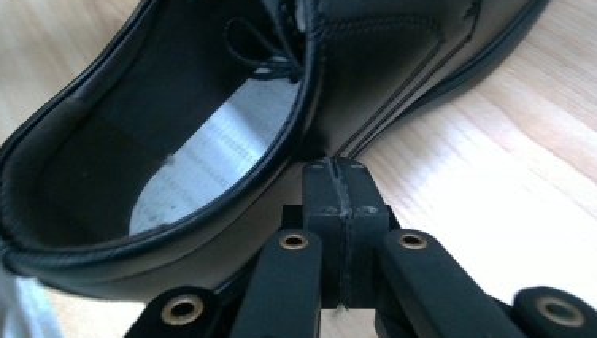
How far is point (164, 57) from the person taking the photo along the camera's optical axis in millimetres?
167

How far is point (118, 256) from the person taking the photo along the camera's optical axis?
0.085m

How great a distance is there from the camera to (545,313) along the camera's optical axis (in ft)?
0.175

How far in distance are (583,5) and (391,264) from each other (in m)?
0.179

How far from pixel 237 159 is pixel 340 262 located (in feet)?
0.385

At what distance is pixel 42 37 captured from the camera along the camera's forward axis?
0.868 ft

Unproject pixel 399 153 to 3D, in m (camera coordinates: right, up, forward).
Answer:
(0.048, 0.008, 0.164)

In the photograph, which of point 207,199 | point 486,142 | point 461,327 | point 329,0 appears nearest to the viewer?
point 461,327

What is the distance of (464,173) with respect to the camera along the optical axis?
0.153 metres

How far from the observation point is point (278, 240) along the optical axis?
72 mm

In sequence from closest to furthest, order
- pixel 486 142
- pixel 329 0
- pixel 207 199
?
1. pixel 329 0
2. pixel 486 142
3. pixel 207 199

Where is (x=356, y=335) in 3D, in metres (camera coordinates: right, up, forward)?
(0.025, -0.071, 0.145)

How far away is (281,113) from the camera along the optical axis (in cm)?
18.7

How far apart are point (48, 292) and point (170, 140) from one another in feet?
0.362

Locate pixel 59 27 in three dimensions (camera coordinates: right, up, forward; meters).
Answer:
(-0.182, 0.107, 0.262)

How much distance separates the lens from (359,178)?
9.3cm

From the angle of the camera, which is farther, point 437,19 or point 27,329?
point 27,329

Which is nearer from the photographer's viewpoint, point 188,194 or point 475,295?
point 475,295

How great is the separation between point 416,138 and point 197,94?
0.116 m

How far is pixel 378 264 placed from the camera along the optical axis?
0.075 metres

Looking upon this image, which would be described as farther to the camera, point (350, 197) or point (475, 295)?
point (350, 197)

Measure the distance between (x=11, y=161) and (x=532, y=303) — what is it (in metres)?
0.142

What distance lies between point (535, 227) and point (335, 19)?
12.2 centimetres
